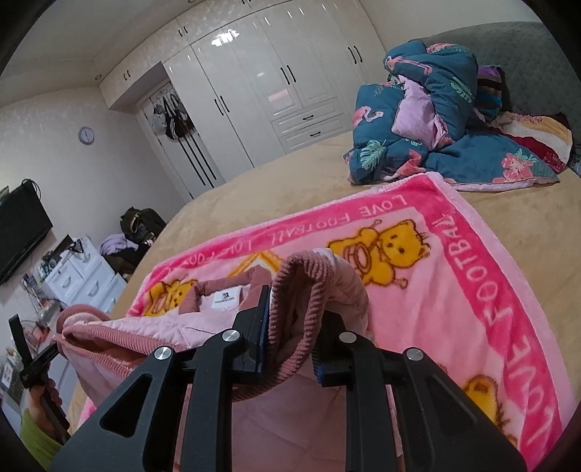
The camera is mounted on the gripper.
Measured in 3D, the distance from the point at <134, 157> to the point at <269, 193> is 2.6 meters.
In this image, the depth of the point at <224, 197> is roughly 1.3 meters.
The point at <134, 157> has a depth from the camera of 2.3 meters.
The camera is separated from the point at <269, 193> by 1.0 meters.
The estimated depth of the point at <215, 186> from the camera is 3.2 meters.
